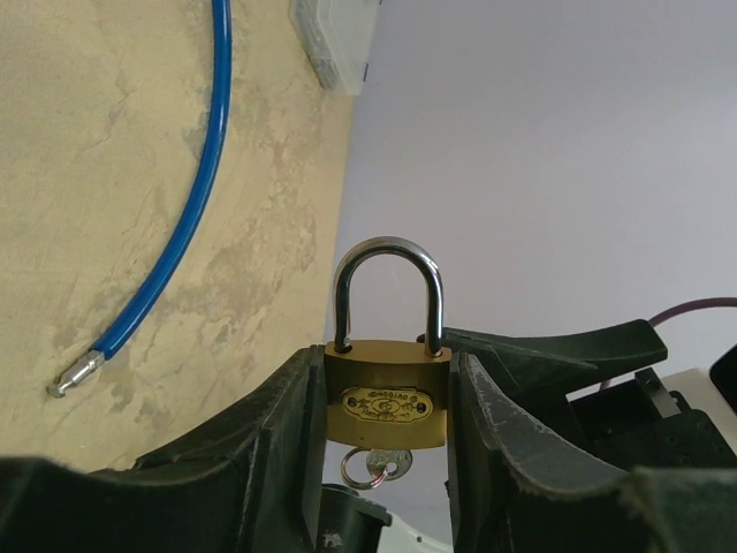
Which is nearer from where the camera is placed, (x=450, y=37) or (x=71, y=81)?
(x=71, y=81)

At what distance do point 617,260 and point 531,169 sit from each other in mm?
178

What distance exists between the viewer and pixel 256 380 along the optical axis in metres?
0.536

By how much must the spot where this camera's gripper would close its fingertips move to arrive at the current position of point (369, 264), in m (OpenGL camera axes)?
(-0.004, 0.044, -0.605)

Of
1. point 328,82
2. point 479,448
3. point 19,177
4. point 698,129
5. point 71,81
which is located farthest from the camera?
point 698,129

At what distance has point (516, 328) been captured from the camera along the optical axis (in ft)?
2.253

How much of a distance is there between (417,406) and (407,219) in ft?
2.006

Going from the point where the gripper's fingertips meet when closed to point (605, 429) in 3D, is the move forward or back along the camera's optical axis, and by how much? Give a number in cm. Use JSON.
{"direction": "forward", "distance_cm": 7.4}

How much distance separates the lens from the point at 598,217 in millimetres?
671

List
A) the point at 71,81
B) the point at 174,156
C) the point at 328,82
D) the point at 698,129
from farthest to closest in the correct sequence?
the point at 698,129 → the point at 328,82 → the point at 174,156 → the point at 71,81

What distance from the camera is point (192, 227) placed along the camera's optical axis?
0.381 m

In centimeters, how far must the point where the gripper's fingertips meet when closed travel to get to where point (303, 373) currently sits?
3.7

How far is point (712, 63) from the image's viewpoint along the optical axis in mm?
648

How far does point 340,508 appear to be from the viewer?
42.7 cm

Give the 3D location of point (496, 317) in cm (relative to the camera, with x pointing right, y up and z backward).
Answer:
(18.5, -5.9, -69.6)

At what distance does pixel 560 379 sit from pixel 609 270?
522 mm

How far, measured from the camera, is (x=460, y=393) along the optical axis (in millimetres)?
111

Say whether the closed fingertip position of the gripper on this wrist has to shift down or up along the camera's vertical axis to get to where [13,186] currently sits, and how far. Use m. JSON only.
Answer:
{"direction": "up", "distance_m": 0.069}

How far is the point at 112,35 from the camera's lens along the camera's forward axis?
0.301 meters

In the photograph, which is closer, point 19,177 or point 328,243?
point 19,177

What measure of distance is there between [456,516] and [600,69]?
74.6 cm

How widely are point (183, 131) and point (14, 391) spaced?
19.9cm

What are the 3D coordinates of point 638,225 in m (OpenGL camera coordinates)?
(0.377, 0.072, -0.656)

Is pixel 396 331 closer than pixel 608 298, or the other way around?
pixel 608 298

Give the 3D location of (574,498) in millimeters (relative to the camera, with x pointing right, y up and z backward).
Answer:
(18, -19, -40)

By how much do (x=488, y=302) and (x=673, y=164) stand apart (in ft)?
1.055

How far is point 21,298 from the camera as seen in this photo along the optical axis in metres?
0.267
